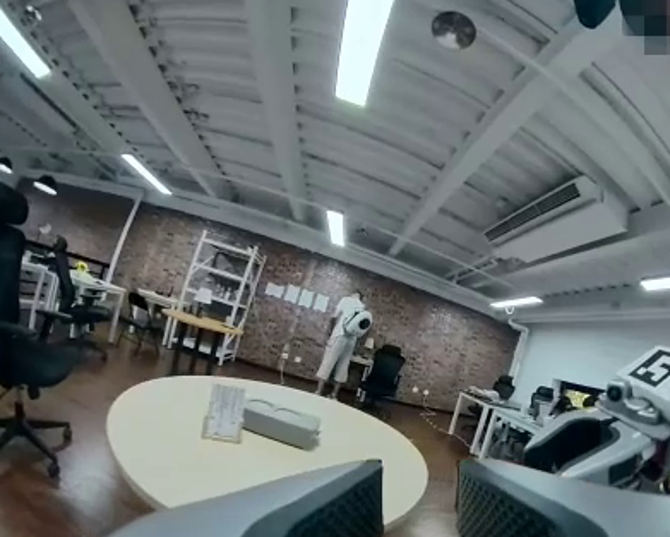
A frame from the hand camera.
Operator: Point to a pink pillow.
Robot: Not found
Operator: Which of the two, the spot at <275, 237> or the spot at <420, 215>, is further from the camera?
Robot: spot at <275, 237>
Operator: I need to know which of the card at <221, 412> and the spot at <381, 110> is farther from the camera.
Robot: spot at <381, 110>
